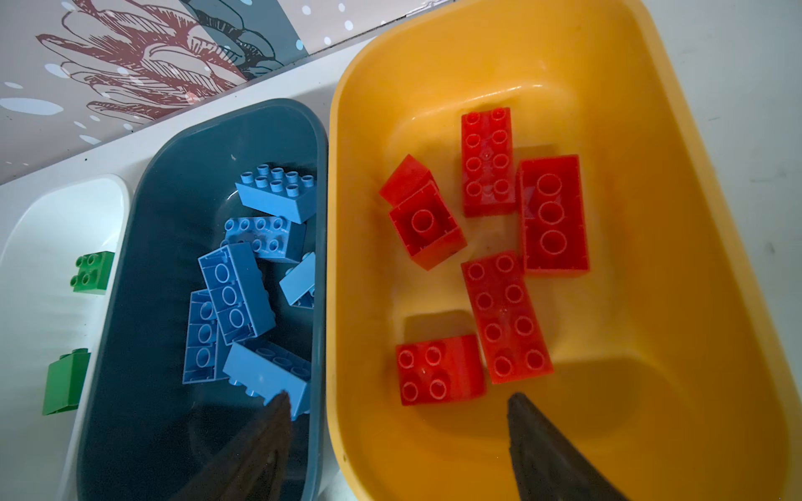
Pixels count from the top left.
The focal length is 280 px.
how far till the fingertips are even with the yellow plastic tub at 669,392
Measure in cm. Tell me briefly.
Estimated 2.6 centimeters.

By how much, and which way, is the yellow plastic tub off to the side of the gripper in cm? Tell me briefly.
Roughly 12.8 centimeters right for the yellow plastic tub.

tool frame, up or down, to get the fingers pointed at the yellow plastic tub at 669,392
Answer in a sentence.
Move down.

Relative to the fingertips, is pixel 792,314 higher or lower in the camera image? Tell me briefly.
Pixel 792,314 is higher in the camera image.

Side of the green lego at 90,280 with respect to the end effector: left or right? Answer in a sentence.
Pretty sure it's left.

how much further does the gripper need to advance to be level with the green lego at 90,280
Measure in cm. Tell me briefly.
14.0 centimeters ahead.

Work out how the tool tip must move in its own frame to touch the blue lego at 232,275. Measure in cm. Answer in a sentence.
Shift 11.8 centimeters left, 2.1 centimeters down and 11.1 centimeters forward.

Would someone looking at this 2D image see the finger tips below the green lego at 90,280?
Yes.

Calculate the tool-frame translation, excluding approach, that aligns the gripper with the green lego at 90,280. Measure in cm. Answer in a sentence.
Move 25.8 centimeters left and 4.3 centimeters down.

